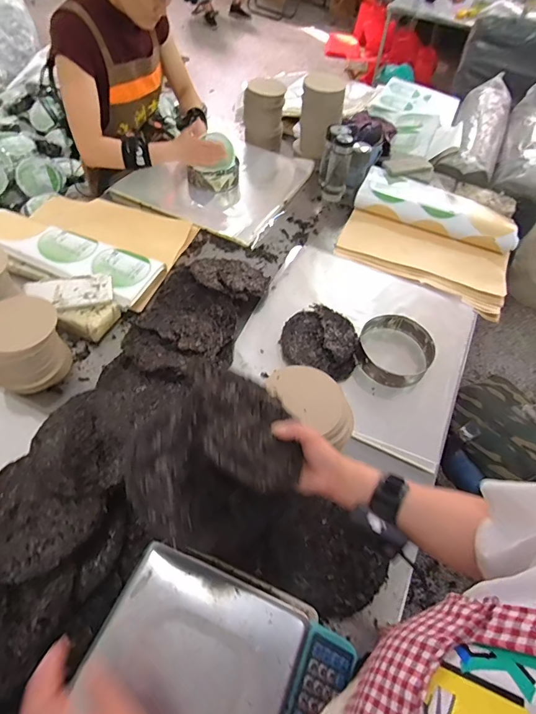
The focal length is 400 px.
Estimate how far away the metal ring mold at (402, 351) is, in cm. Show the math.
Edge pixels: (360, 347), (435, 347)
Real size ≈ 17.9 cm
Size in the image = 435 - 360 = 75 px
Distance = focal length × real size / size in the image = 400 × 17.9 / 75 = 95.5 cm
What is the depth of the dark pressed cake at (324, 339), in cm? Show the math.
Edge pixels: (282, 329), (360, 355)
Real size ≈ 20.0 cm
Size in the image = √((360 - 282)² + (355 - 329)²) = 82 px
Distance = focal length × real size / size in the image = 400 × 20.0 / 82 = 97.6 cm
